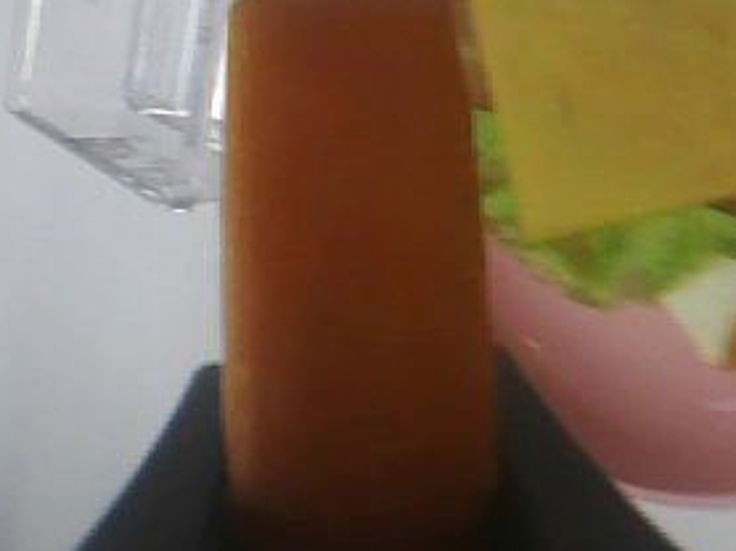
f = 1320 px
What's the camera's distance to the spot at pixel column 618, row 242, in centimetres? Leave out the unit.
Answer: 32.8
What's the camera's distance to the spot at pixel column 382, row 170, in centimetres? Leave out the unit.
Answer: 8.9
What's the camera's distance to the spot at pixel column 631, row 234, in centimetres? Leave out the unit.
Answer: 32.5
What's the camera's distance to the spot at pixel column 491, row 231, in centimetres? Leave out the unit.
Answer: 36.2
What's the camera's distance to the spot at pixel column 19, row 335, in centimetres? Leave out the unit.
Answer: 63.3
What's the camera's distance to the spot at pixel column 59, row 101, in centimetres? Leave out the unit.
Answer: 54.0
